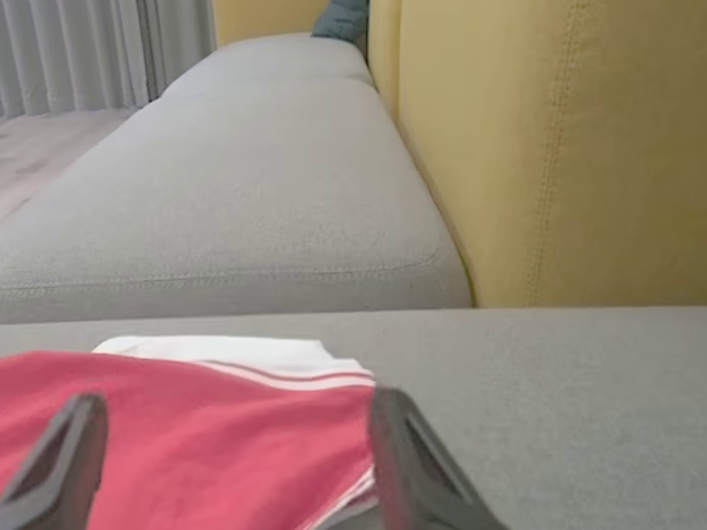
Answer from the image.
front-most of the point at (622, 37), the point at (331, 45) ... point at (622, 37)
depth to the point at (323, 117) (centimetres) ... 115.9
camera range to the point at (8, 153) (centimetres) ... 276.9
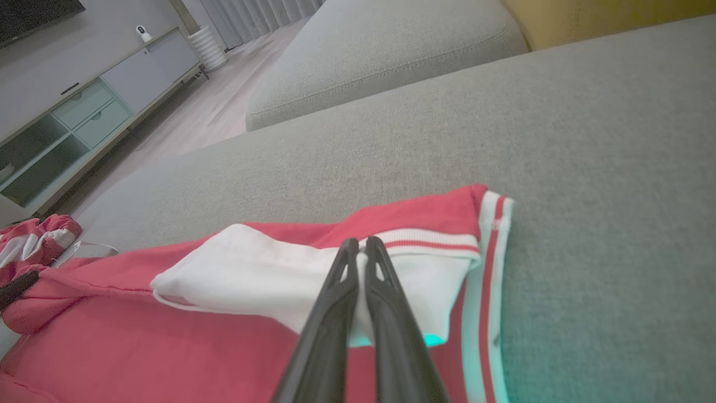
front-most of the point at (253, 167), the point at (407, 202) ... point at (407, 202)
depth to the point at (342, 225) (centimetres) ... 16.3
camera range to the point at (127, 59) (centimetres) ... 212.6
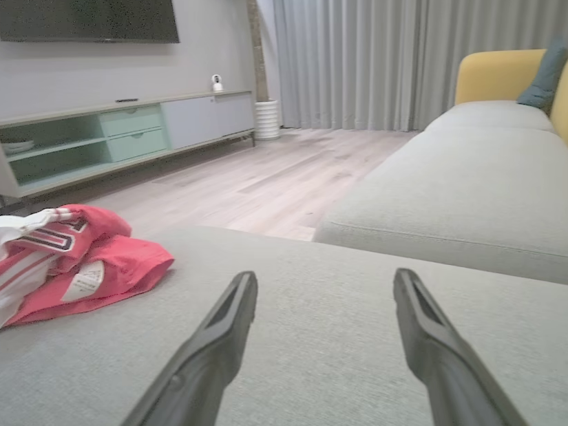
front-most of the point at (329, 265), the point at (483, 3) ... point at (329, 265)
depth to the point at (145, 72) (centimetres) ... 277.8
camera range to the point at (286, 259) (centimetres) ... 45.3
